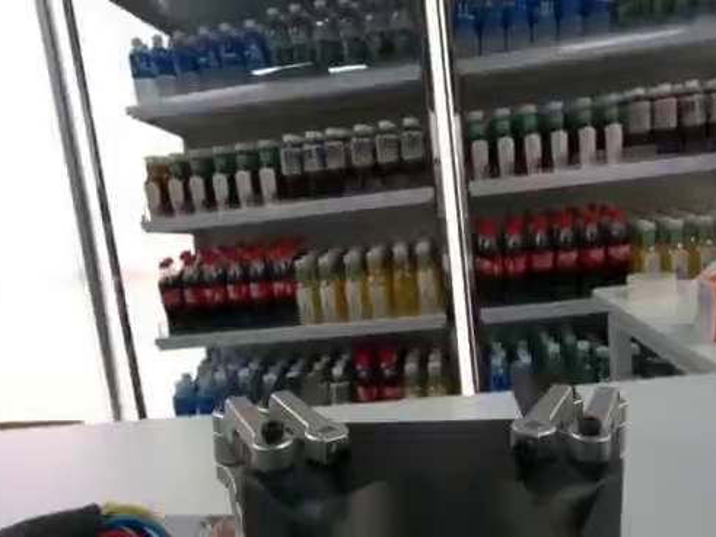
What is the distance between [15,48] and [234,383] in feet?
6.018

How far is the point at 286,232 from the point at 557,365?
99.5 cm

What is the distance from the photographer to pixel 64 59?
2172 millimetres

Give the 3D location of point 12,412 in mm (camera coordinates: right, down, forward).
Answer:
(-1651, 690, 2451)

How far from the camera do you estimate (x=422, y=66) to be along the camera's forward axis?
134.4 centimetres

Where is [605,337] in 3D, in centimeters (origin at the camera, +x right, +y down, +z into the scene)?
(73.6, 20.5, 136.5)

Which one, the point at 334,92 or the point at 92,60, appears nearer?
the point at 334,92

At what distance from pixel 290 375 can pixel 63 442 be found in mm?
836

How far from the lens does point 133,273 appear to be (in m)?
2.234

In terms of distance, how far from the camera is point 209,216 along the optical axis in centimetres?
146.9

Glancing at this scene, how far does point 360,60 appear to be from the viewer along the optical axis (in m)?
1.412

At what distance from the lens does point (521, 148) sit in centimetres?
132.0

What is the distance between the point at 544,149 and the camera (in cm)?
131.5

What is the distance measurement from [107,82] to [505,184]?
1787mm

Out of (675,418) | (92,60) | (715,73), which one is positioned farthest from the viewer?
(92,60)

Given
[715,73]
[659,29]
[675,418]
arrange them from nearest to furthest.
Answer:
[675,418], [659,29], [715,73]

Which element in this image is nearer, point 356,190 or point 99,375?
point 356,190

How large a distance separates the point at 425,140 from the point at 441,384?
2.287ft

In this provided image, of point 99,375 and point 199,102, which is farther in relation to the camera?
point 99,375

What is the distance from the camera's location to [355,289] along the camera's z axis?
1.404 metres

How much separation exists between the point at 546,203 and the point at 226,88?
103.9 centimetres

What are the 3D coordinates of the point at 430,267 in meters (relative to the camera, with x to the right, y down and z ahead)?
(0.209, -0.002, 1.365)

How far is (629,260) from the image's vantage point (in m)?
1.258
